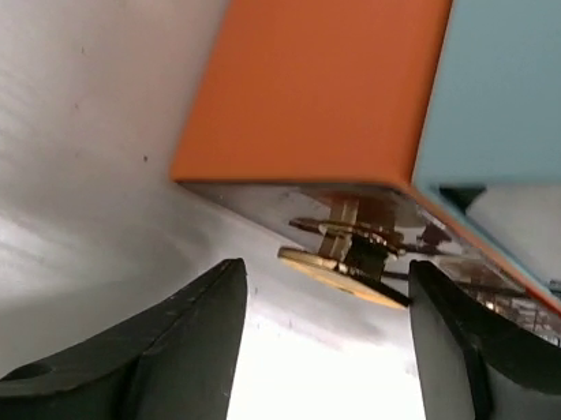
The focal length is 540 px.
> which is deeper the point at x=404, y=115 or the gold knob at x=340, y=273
gold knob at x=340, y=273
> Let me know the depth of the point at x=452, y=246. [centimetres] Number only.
12
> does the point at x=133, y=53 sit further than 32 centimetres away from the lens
no
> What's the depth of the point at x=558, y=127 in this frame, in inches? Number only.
3
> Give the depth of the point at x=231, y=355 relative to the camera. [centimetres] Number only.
13
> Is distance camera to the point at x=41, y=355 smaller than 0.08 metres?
no
